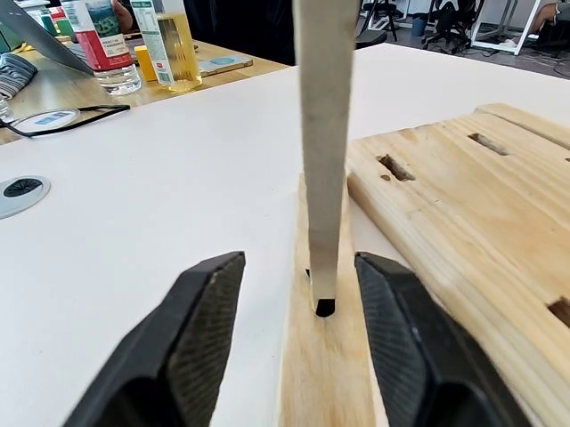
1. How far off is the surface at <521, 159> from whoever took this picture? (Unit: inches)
7.8in
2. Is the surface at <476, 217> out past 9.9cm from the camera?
yes
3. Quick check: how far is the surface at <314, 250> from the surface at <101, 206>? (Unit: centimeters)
21.0cm
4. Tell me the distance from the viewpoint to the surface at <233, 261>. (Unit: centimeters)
8.8cm
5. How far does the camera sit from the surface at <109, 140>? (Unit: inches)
12.0in
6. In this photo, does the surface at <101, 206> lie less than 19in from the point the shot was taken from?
yes
